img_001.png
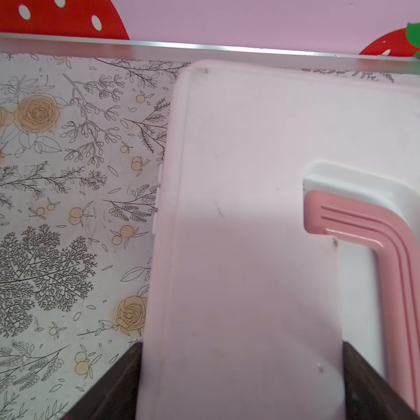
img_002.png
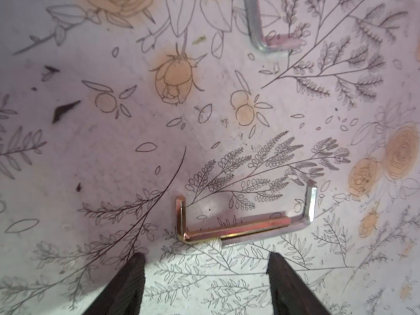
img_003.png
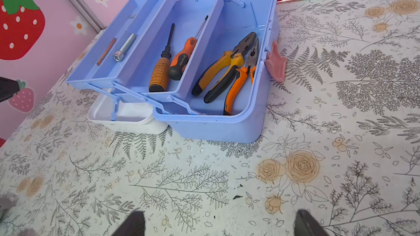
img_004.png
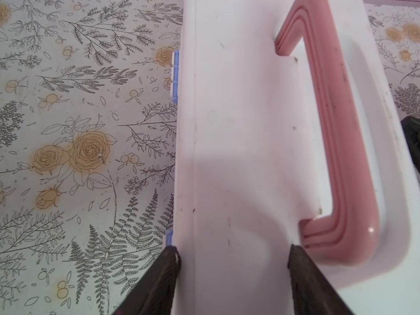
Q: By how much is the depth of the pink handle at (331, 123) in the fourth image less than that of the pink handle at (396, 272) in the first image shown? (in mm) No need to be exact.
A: 26
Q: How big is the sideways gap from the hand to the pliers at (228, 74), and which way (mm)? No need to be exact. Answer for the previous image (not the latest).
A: right: 21
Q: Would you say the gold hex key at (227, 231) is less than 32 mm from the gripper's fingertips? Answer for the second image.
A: yes
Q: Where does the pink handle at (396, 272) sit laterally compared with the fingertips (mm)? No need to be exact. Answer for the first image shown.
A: right: 69
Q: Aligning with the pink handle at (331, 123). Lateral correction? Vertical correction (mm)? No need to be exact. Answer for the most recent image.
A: right: 38; up: 57
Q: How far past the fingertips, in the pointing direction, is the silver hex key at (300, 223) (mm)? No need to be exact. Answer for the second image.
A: 33
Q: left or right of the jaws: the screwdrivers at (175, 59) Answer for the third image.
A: left
